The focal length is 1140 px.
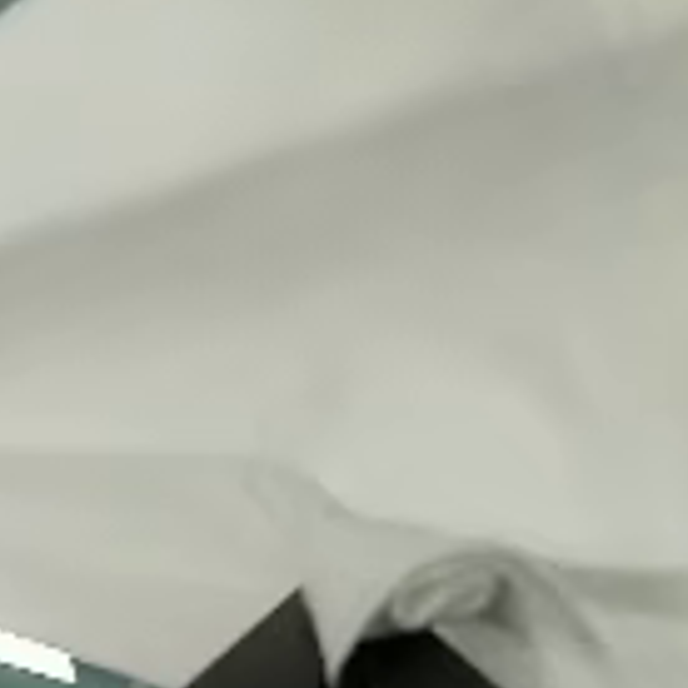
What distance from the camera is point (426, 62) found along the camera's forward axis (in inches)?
8.74

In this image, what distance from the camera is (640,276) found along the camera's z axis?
21.2 cm

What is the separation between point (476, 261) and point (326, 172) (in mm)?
38

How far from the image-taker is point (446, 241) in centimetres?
23.7

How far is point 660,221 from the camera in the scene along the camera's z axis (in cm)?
20.7

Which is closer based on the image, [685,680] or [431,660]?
[431,660]

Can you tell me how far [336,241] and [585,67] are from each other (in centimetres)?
7.1

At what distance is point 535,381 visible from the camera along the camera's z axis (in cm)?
23.1

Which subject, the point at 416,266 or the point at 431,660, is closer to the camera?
the point at 431,660

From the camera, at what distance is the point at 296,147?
248 mm

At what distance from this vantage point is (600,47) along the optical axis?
0.20 metres

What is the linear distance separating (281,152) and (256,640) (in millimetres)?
122

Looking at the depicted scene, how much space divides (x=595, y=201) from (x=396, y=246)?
0.154 ft

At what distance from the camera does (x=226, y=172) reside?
0.857ft

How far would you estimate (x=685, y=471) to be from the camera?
0.21 metres

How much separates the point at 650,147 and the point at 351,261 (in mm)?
74

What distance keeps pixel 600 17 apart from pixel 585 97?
0.046 ft

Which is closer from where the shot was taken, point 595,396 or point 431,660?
point 431,660

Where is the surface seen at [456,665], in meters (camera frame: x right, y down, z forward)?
(0.015, 0.044, 0.154)

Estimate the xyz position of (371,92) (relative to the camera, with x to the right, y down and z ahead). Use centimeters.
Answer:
(0.5, -5.1, 23.1)

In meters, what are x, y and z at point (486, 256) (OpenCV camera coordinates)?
(0.029, -0.018, 0.233)
